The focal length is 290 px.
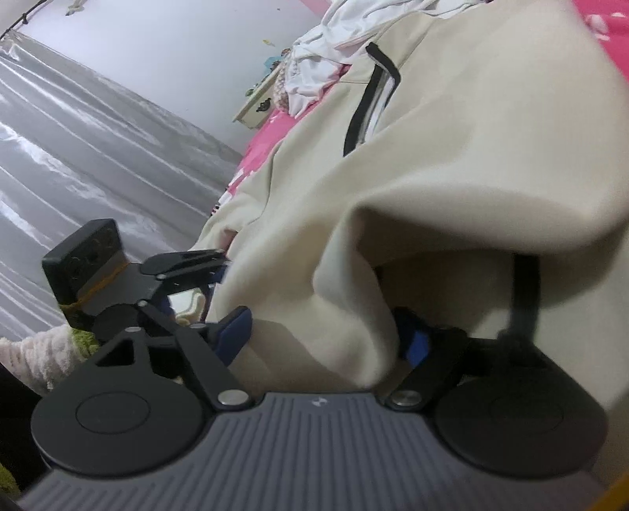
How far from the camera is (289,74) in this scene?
1.704 feet

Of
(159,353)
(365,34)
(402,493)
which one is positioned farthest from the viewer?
(365,34)

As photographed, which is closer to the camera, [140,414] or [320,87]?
[140,414]

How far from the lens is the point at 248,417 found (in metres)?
0.05

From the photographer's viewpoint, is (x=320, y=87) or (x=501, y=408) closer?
(x=501, y=408)

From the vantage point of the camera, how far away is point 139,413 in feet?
0.15

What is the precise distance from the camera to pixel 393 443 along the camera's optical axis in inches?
1.70

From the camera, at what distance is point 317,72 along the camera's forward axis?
0.45 m

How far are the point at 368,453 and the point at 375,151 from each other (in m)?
0.12

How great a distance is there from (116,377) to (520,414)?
93mm

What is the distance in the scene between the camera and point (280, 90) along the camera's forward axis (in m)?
0.55

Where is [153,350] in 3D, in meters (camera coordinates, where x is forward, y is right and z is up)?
(0.075, -0.050, -0.030)

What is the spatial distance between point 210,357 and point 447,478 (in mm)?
65

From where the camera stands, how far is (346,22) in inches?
15.50

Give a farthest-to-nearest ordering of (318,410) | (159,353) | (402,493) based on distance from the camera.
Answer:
(159,353)
(318,410)
(402,493)

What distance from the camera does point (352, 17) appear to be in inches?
15.21

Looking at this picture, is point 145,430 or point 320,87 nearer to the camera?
point 145,430

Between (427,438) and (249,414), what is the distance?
0.04 metres

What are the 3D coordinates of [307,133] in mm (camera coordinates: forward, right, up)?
(362, -15, 155)

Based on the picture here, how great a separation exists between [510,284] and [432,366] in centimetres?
6.3

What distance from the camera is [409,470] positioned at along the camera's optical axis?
0.120 feet

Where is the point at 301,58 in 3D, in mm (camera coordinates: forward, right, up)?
(484, -34, 377)
